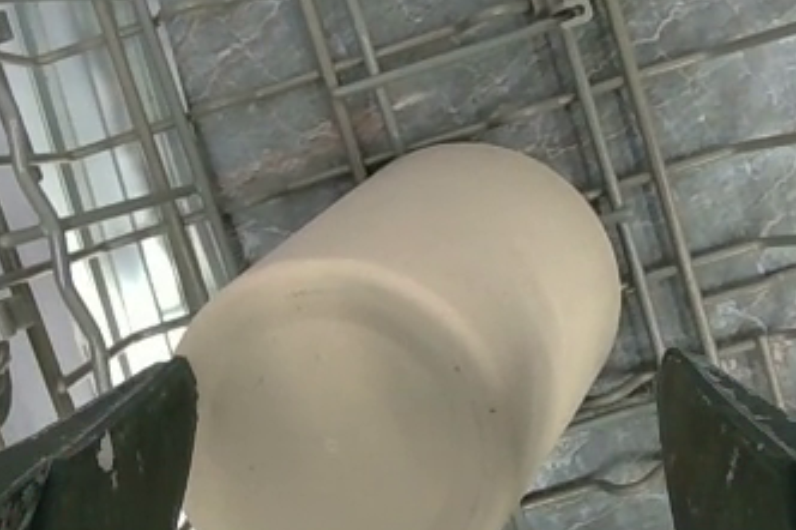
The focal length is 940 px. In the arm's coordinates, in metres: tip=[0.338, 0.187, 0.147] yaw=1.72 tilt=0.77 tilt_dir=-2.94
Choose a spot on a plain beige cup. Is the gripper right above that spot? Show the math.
Plain beige cup: pixel (392, 372)
Spot straight below the gripper: (424, 379)
Error right in the picture ≈ -0.005 m
Error up in the picture ≈ 0.001 m
Picture right, in the arm's axes = (cos(yaw), sin(yaw)) = (cos(1.72), sin(1.72)) = (-0.149, 0.989)
Picture up, in the arm's axes = (-sin(yaw), cos(yaw)) = (-0.989, -0.149)
Move = error right × picture right + error up × picture up = -0.005 × (-0.149, 0.989) + 0.001 × (-0.989, -0.149) = (0.000, -0.005) m
Target = tip + move = (0.338, 0.187) + (0.000, -0.005) = (0.338, 0.182) m
Length of the move = √(0.000² + (-0.005)²) = 0.005 m
Lined up (within 0.02 m)? 0.005 < 0.02, so yes
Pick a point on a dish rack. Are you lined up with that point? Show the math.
Dish rack: pixel (749, 44)
Spot straight below the gripper: (424, 379)
Error right in the picture ≈ 0.083 m
Error up in the picture ≈ 0.066 m
Picture right, in the arm's axes = (cos(yaw), sin(yaw)) = (cos(1.72), sin(1.72)) = (-0.149, 0.989)
Picture up, in the arm's axes = (-sin(yaw), cos(yaw)) = (-0.989, -0.149)
Move = error right × picture right + error up × picture up = 0.083 × (-0.149, 0.989) + 0.066 × (-0.989, -0.149) = (-0.078, 0.072) m
Target = tip + move = (0.338, 0.187) + (-0.078, 0.072) = (0.260, 0.259) m
Length of the move = √((-0.078)² + 0.072²) = 0.106 m
Lined up (within 0.02 m)? 0.106 ≥ 0.02, so no
